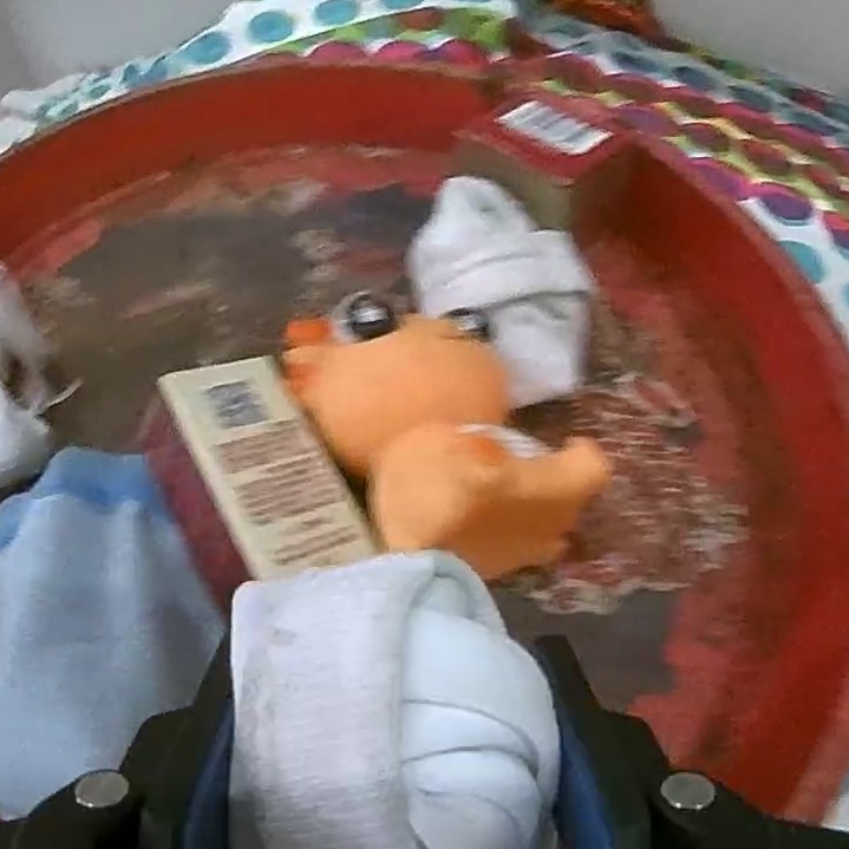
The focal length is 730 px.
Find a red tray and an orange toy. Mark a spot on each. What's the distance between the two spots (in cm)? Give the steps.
Red tray: at (723, 598), depth ≈ 17.1 cm
Orange toy: at (407, 405), depth ≈ 15.9 cm
Difference across the image ≈ 9.5 cm
Depth difference = 17.1 - 15.9 = 1.2 cm
Distance = sqrt(difference across the image^2 + depth difference^2) = sqrt(9.5^2 + 1.2^2) = 9.6 cm
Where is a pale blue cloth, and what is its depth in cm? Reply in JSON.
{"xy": [99, 613], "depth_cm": 13.6}
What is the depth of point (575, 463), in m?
0.149
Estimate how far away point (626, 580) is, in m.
0.175
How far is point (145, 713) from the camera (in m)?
0.121
